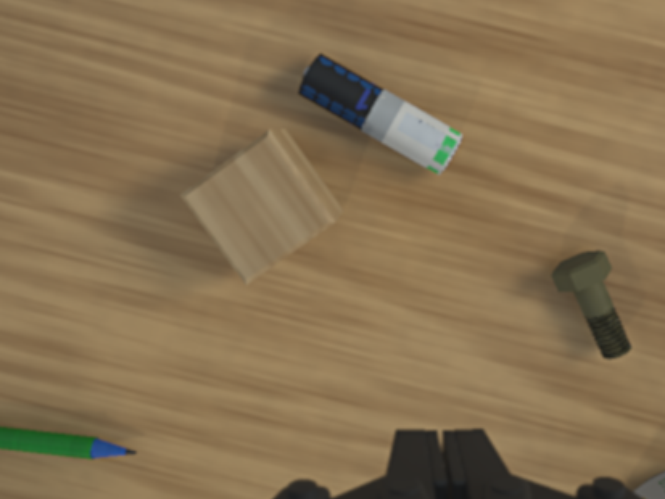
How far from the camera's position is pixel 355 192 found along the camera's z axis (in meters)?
0.234

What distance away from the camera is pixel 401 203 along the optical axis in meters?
0.233

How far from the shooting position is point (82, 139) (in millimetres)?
240

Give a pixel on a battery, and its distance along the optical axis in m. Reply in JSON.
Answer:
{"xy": [379, 113], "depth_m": 0.215}

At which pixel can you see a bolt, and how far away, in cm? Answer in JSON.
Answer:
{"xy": [594, 300], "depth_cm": 22.0}

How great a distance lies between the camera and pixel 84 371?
0.253 metres

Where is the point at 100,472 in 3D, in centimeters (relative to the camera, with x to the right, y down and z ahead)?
(-7.9, 7.6, 25.9)

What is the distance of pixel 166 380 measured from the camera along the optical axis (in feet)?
0.823

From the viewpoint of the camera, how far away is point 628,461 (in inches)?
9.46

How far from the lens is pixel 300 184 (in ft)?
0.667

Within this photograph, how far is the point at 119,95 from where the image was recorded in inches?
9.29

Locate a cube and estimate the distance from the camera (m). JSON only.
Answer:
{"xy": [263, 203], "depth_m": 0.205}

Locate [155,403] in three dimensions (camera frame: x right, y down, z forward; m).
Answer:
(-0.059, 0.052, 0.253)
